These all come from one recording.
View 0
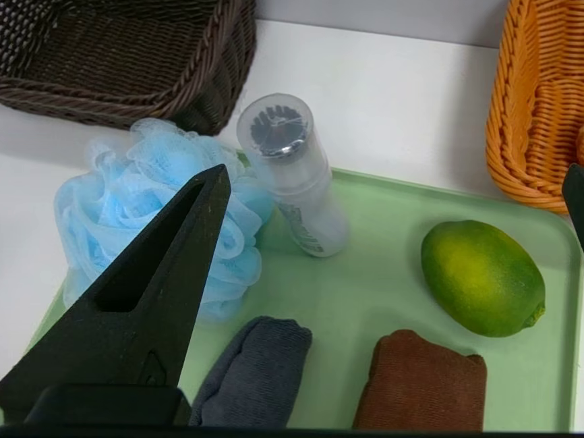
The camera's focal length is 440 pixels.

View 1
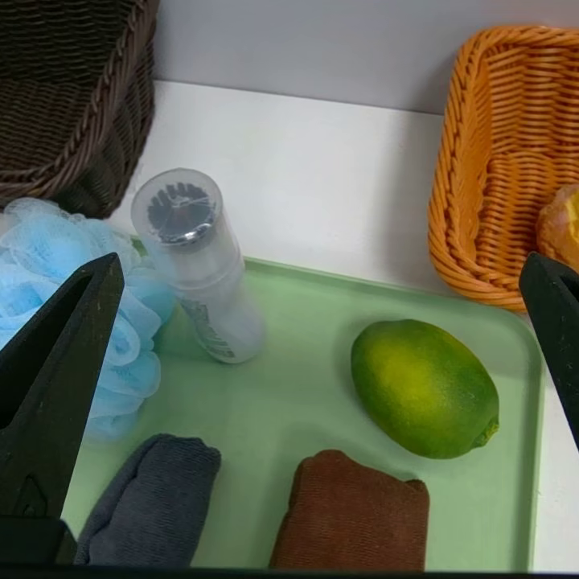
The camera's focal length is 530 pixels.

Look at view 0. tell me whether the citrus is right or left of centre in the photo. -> right
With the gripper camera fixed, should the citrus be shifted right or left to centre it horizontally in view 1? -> left
